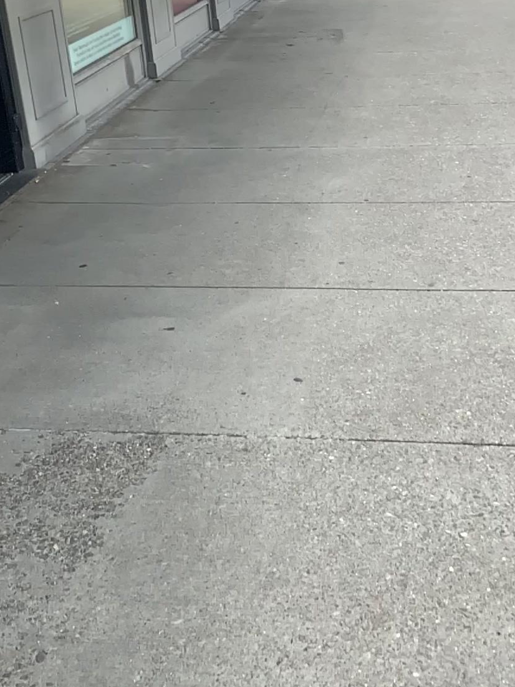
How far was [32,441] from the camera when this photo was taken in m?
2.97

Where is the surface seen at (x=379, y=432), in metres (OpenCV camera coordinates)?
(0.35, 0.25, 2.86)

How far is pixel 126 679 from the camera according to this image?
81.1 inches

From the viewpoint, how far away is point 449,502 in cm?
251

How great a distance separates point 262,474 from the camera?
272cm

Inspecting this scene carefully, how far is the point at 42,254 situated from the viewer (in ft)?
14.7

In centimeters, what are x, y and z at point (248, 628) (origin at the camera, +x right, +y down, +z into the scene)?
(-2, 61, 217)

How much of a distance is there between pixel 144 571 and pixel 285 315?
1.48 m

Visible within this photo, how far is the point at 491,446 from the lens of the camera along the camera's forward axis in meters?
2.73

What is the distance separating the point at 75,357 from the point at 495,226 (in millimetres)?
1963

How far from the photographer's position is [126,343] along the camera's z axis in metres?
3.54

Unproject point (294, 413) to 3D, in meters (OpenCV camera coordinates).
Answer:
(0.11, 0.21, 3.00)

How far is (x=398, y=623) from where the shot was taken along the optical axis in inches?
84.0

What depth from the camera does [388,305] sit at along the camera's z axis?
3650mm
